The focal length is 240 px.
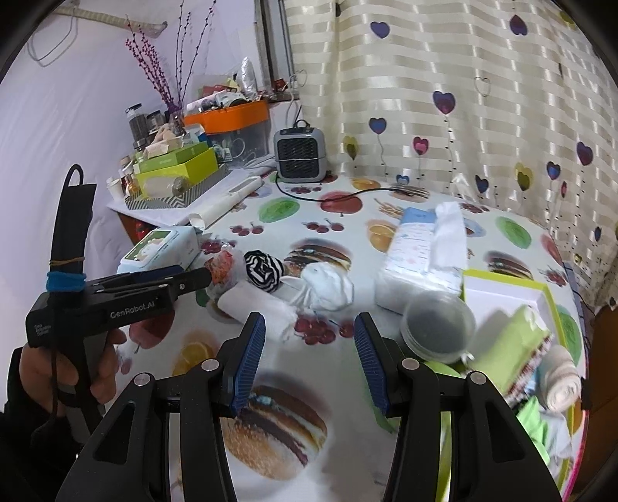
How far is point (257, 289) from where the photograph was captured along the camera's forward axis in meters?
0.28

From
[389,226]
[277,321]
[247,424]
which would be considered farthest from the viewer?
[389,226]

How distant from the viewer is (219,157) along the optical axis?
699 millimetres

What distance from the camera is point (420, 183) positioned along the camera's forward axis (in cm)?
56.6

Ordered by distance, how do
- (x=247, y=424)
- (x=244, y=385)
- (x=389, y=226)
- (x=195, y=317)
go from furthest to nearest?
(x=389, y=226), (x=195, y=317), (x=247, y=424), (x=244, y=385)

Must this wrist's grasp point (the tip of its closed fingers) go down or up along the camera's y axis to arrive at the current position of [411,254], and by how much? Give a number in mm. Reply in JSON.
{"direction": "up", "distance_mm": 41}

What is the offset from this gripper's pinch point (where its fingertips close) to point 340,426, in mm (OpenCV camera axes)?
(28, 109, 39)

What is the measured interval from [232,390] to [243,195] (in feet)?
1.64

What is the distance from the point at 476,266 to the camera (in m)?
0.29

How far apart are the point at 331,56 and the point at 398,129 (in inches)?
10.23

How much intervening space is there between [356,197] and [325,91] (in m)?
0.31

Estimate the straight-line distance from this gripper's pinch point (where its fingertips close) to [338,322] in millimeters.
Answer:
134

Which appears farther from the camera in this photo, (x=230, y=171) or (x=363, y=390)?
(x=230, y=171)

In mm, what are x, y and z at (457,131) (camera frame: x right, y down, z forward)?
(390, -331, 462)

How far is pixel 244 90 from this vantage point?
25.18 inches

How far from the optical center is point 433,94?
43.3 cm

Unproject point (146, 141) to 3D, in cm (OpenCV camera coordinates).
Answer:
(-71.1, -52.0, 77.9)

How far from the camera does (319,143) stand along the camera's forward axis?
1.590 ft

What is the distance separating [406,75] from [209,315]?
0.66 meters

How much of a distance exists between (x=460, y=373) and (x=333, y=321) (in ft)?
0.49

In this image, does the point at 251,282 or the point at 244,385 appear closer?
the point at 244,385

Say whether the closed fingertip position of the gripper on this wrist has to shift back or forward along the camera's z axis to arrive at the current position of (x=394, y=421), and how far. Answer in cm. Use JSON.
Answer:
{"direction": "forward", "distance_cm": 1.9}

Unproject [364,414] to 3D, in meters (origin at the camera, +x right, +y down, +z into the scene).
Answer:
(0.051, 0.138, 0.174)

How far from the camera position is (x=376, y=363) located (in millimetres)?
81

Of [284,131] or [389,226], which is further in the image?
[284,131]

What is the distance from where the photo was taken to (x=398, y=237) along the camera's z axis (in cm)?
25.4

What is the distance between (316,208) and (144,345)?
377mm
